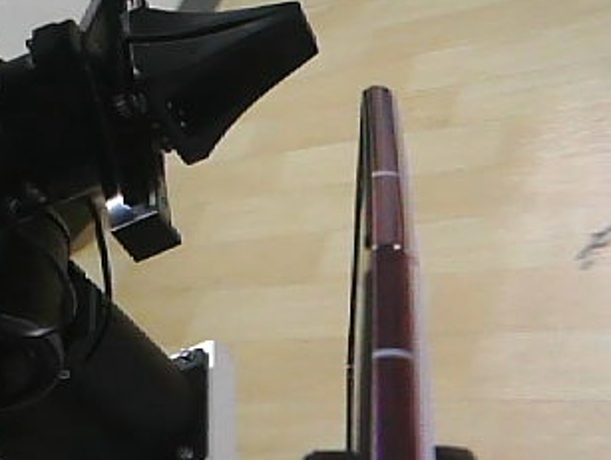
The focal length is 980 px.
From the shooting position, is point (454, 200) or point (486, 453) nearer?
point (486, 453)

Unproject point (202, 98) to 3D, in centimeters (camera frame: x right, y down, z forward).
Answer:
(-4.2, -5.4, 41.3)

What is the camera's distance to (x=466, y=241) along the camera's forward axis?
1678 mm

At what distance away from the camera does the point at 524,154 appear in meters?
1.76

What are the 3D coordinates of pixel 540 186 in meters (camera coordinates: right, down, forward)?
(0.410, -0.076, 1.688)

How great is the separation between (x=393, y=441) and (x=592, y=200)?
157.6cm

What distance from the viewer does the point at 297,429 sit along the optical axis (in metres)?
1.57

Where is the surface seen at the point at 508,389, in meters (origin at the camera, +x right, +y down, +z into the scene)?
(0.302, 0.237, 1.429)

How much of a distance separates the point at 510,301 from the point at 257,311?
19.52 inches

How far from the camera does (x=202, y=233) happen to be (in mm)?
2056

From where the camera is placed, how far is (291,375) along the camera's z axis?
165.7 centimetres

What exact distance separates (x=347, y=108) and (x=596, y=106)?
0.56 meters

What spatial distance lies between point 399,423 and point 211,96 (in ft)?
1.05

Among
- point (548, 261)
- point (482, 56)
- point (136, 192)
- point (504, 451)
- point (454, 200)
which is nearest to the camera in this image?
point (136, 192)

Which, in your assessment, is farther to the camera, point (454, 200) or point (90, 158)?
point (454, 200)

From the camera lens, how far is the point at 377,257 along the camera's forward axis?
141mm

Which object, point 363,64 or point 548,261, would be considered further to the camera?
point 363,64

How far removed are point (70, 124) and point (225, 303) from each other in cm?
147.9

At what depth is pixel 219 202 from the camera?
2106mm

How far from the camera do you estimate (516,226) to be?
164.9 centimetres

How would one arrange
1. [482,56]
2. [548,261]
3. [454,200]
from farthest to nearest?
[482,56], [454,200], [548,261]

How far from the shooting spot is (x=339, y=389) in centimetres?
158.2

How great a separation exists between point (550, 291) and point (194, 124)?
1190 millimetres
